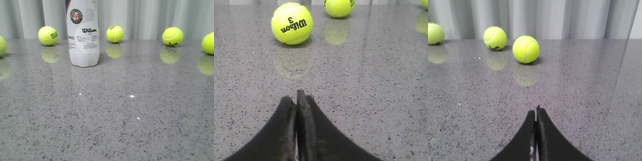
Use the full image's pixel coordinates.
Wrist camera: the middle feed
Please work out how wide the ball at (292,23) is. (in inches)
2.7 inches
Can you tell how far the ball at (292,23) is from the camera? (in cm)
35.1 centimetres
